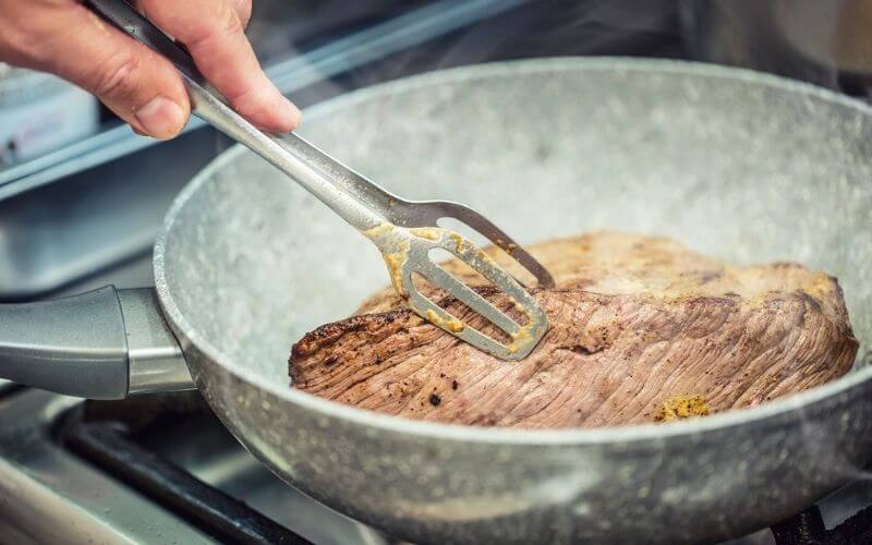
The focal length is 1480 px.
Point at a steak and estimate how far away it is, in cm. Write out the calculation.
Location: (595, 341)
Endpoints: (290, 367), (844, 319)
Apparent size = √((844 - 290)² + (367 - 319)²) = 556 px
True size ≈ 19.0 cm
Distance = focal length · true size / apparent size = 1480 · 19.0 / 556 = 50.6 cm
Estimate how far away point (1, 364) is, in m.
0.494
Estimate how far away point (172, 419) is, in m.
0.622
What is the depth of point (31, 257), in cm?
64.7
